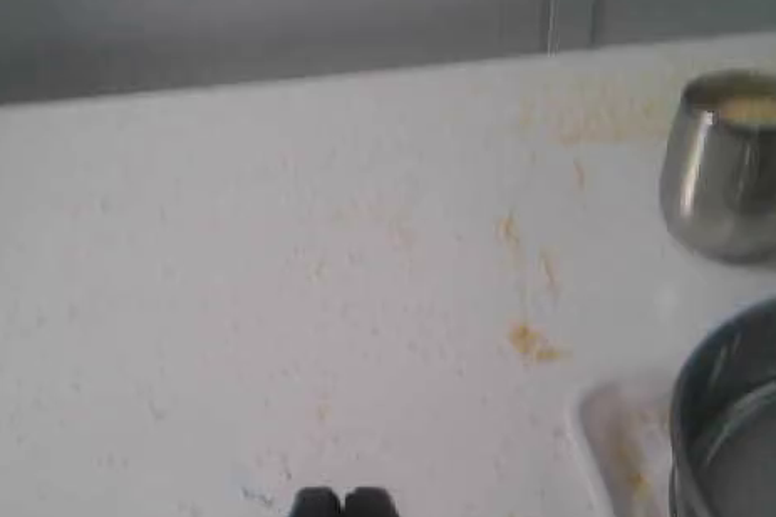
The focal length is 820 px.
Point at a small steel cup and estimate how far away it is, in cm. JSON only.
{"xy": [743, 163], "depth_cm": 39.3}
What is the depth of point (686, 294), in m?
0.407
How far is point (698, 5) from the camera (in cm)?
106.8
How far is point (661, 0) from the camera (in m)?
1.064
